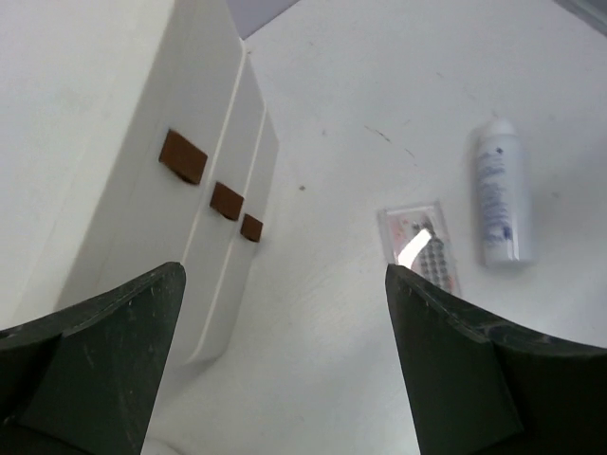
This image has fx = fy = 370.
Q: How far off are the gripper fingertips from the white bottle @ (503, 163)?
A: 31.1 centimetres away.
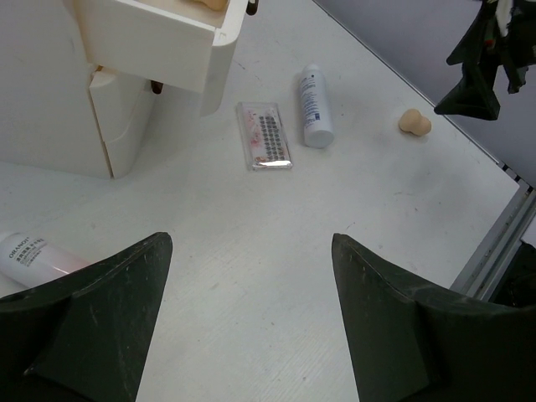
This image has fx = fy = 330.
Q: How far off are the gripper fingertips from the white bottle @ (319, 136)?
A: 36.6 centimetres away.
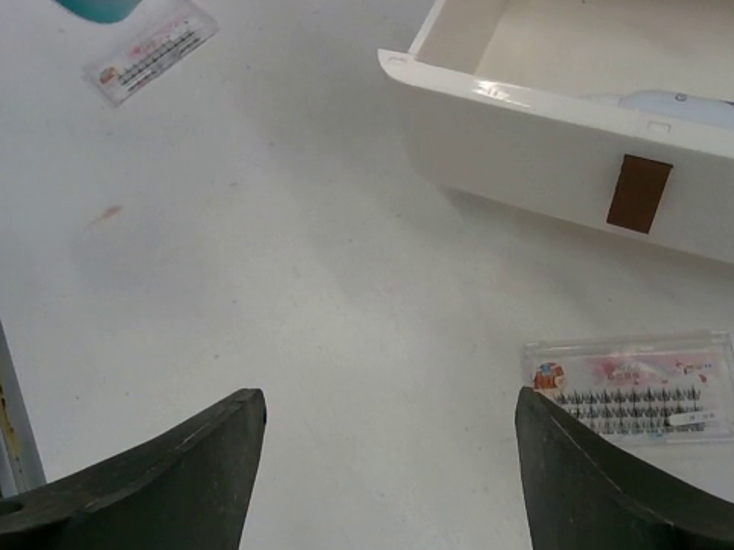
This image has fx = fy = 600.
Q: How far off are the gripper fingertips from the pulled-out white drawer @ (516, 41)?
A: 29.5 centimetres away.
